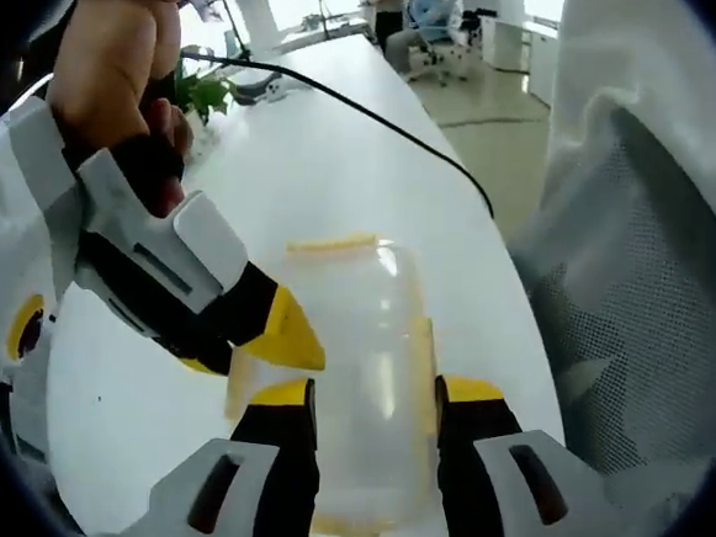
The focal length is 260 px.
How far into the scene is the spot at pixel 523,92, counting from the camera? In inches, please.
76.8 in
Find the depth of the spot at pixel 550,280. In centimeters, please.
19.1 cm
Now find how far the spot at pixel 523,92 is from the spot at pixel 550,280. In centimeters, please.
307.4 cm
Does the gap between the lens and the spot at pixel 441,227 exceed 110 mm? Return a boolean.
true
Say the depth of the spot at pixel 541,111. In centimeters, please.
172.1 cm
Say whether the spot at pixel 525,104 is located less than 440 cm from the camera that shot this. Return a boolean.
true
